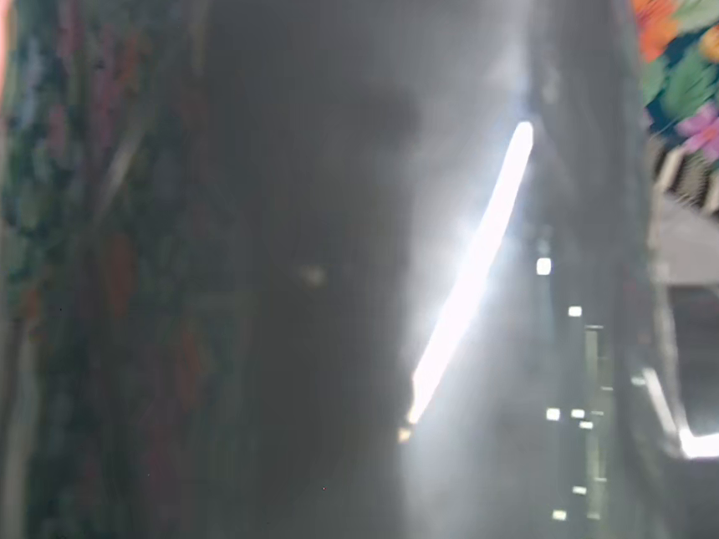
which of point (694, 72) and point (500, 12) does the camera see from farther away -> point (694, 72)
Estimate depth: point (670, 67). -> 643 millimeters
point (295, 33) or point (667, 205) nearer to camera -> point (295, 33)
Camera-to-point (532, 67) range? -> 53 millimeters
